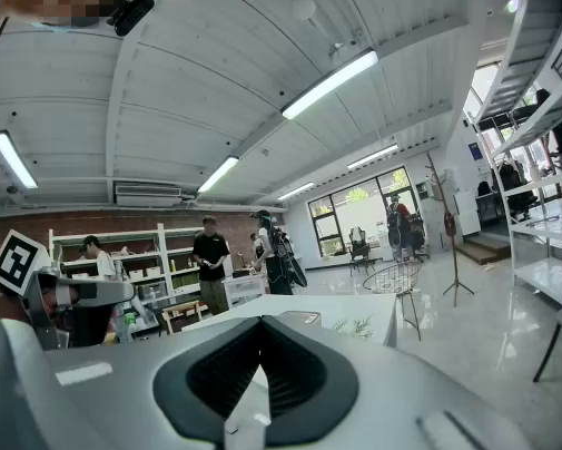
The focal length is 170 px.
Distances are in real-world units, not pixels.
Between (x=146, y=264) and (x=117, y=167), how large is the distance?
6.781 ft

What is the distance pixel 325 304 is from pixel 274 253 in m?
1.52

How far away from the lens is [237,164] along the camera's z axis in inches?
135.01

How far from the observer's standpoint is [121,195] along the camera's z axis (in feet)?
7.98

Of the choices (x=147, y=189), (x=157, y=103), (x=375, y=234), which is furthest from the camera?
(x=375, y=234)

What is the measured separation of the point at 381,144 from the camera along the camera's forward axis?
372.2 cm

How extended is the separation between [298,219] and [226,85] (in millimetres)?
4805

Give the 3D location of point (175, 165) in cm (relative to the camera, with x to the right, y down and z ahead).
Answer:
(-197.8, -116.8, 275.6)

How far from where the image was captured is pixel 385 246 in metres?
4.50

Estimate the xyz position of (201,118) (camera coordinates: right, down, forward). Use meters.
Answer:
(-1.056, -1.501, 1.983)

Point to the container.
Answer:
[301, 315]

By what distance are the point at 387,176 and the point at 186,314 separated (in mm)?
5896

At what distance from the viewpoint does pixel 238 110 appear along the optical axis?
207.1cm

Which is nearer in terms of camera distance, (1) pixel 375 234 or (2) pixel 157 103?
(2) pixel 157 103

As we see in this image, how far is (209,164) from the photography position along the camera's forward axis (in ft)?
10.23

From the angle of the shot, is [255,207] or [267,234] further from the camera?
[255,207]

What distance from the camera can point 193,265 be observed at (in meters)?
3.44

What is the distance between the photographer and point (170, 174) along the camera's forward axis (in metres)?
2.96
